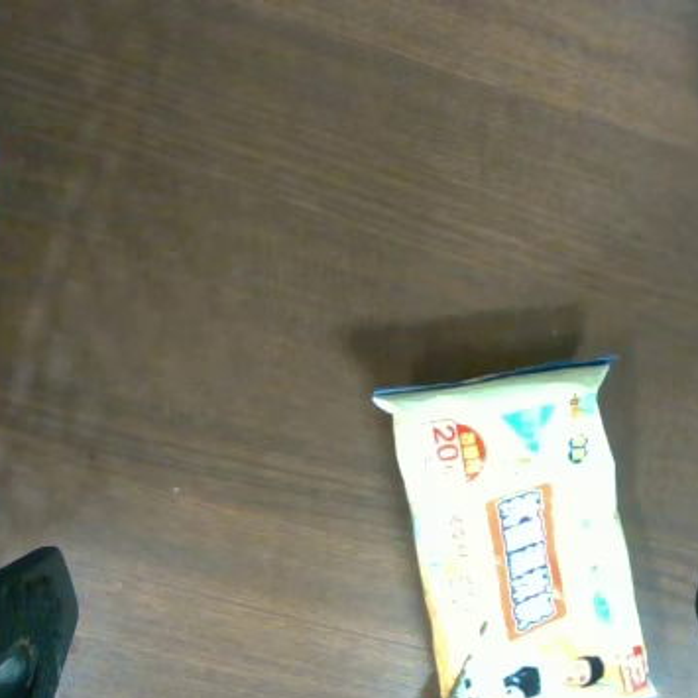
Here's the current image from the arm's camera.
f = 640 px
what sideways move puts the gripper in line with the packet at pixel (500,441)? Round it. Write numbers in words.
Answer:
six centimetres to the right
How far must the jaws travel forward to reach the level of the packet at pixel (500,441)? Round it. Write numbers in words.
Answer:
twenty-two centimetres
